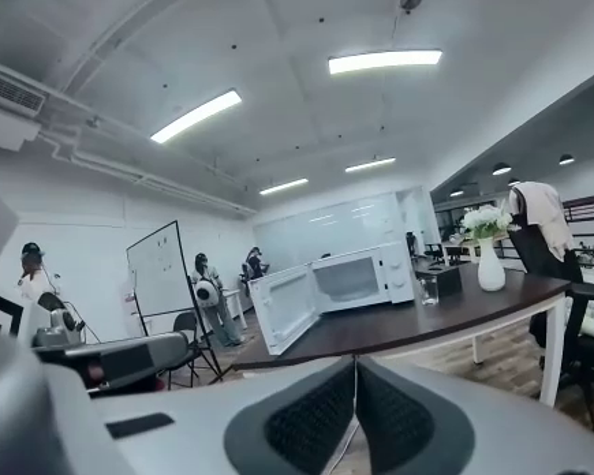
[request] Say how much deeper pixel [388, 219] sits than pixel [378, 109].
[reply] Around 1.24 m deeper.
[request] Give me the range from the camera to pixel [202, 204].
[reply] Roughly 4.91 m from the viewpoint.
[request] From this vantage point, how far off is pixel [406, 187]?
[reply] Its depth is about 4.97 m.
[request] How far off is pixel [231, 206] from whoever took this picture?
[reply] Its depth is about 5.46 m.
